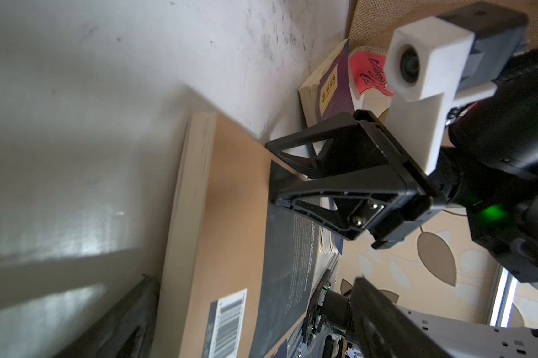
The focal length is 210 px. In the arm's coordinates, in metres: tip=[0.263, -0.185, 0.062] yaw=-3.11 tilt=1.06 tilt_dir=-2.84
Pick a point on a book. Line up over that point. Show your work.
Book: at (241, 256)
Spot straight below the gripper: (219, 271)
Error right in the picture ~ 0.019 m
Error up in the picture ~ -0.005 m (as if seen from straight overhead; perspective puts the point's pixel above the landing spot)
Picture right, in the arm's axes = (cos(yaw), sin(yaw)) = (cos(-3.11), sin(-3.11)) = (-1.000, -0.032)
Picture up, in the arm's axes = (-sin(yaw), cos(yaw)) = (0.032, -1.000)
Move = error right * picture right + error up * picture up = 0.019 * (-1.000, -0.032) + (-0.005) * (0.032, -1.000) = (-0.019, 0.004) m
Goal = tip + move = (0.263, -0.185) + (-0.019, 0.004) = (0.244, -0.181) m
Distance to move = sqrt((-0.019)**2 + 0.004**2) = 0.019 m
Lined up already (within 0.02 m)? 0.019 < 0.02, so yes
